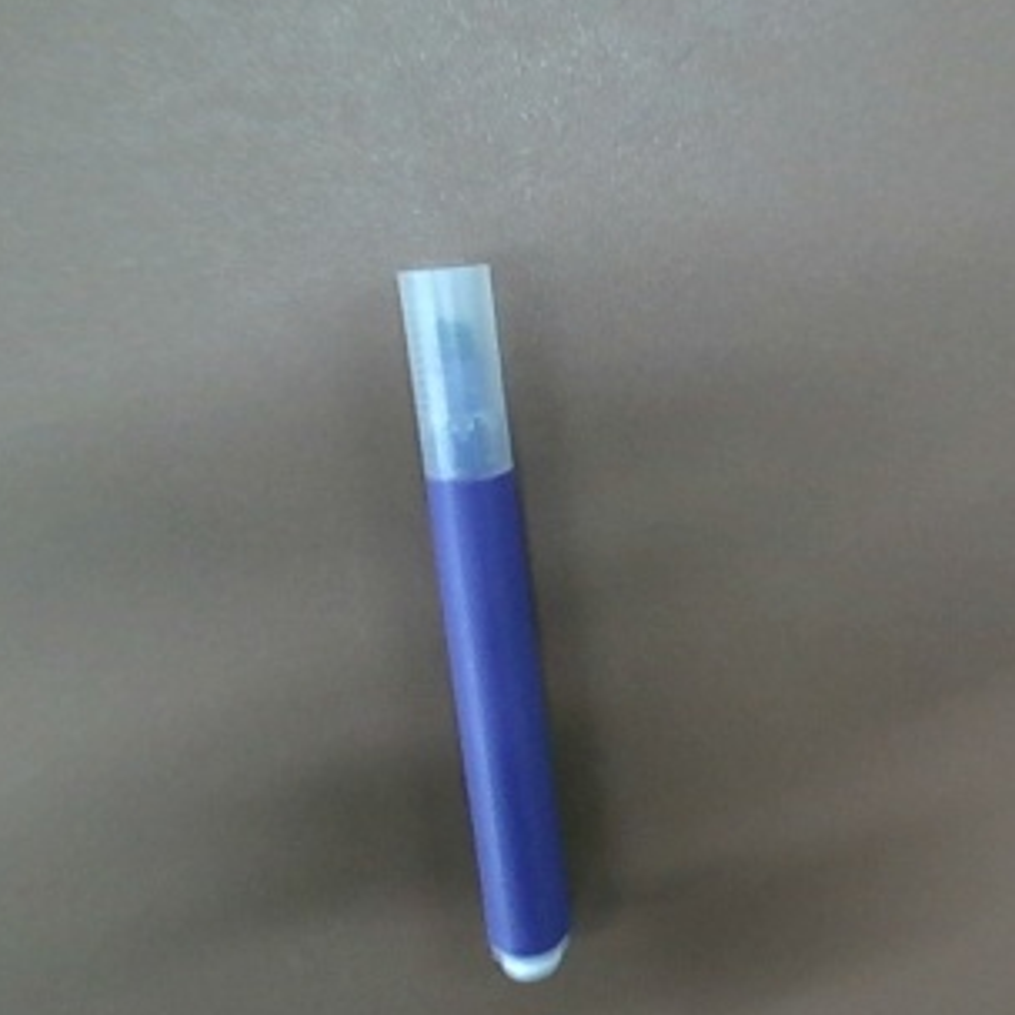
Let me know the depth of the purple pen. (in inches) A rough figure will do.
8 inches

How much does the purple pen measure along its longest side (inches)? A rough figure will do.
5 inches

